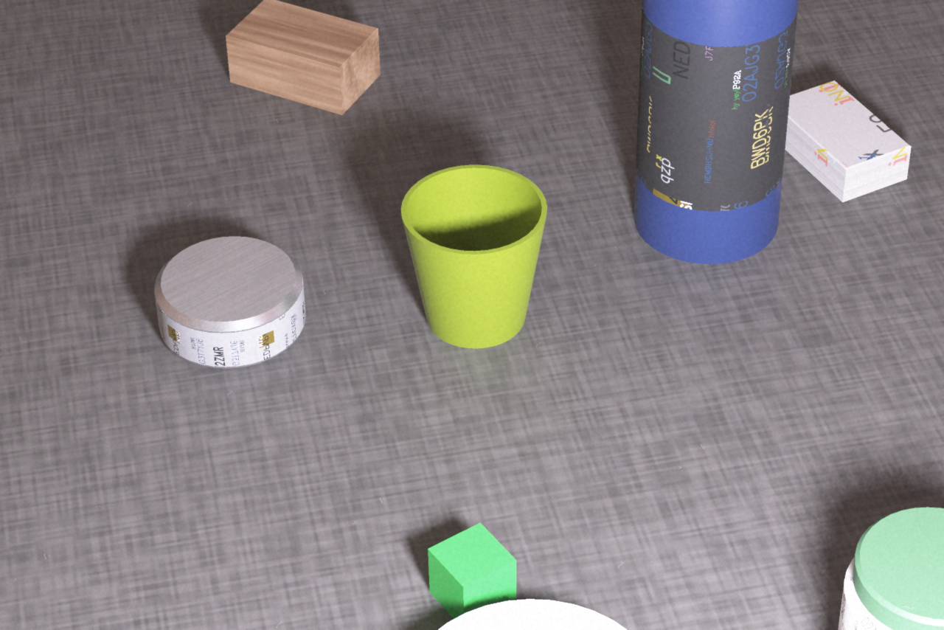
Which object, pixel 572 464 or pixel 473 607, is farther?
pixel 572 464

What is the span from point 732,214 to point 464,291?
0.584 ft

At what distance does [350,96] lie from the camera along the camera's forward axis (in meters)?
1.518

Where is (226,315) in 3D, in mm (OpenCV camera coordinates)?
(-138, 0, 1309)

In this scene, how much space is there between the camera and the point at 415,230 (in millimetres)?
1328

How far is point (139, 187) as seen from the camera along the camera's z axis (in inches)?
57.47

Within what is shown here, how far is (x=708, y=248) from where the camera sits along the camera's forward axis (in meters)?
1.385

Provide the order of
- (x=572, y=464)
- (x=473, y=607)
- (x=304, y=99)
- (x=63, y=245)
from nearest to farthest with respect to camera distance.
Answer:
1. (x=473, y=607)
2. (x=572, y=464)
3. (x=63, y=245)
4. (x=304, y=99)

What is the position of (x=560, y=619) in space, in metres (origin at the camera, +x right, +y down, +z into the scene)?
(0.043, 0.149, 1.139)

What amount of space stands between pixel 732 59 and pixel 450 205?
0.599 ft

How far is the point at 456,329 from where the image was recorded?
4.358ft

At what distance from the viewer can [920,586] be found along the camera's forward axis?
1046mm

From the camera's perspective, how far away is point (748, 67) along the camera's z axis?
1.304 m

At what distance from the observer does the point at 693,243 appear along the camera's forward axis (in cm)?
138.4

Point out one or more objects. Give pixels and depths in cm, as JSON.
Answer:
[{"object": "cube", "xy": [471, 572], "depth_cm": 116.1}, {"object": "box", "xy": [844, 142], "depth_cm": 143.9}]

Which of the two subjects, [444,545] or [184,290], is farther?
[184,290]

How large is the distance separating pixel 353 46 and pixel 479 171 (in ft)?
0.688

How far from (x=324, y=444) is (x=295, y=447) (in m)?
0.016
